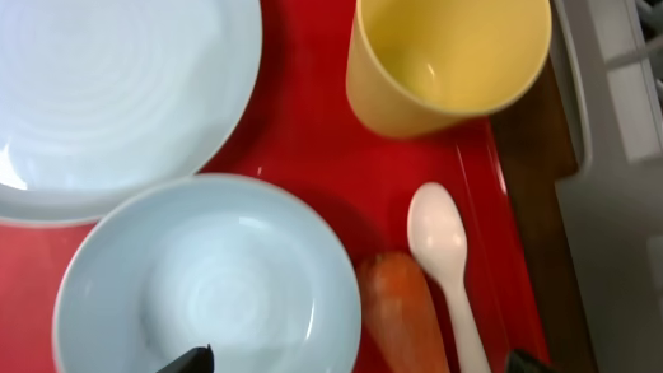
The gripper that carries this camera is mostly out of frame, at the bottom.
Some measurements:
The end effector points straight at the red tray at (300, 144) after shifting 1.3 inches to the left and 0.5 inches up.
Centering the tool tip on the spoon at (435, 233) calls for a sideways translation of 1.6 inches to the right.
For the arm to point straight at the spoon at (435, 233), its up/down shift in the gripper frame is 1.2 inches down.
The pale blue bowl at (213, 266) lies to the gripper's left.
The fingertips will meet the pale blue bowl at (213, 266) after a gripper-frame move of 2.9 inches to the left, 1.5 inches down and 4.1 inches forward.
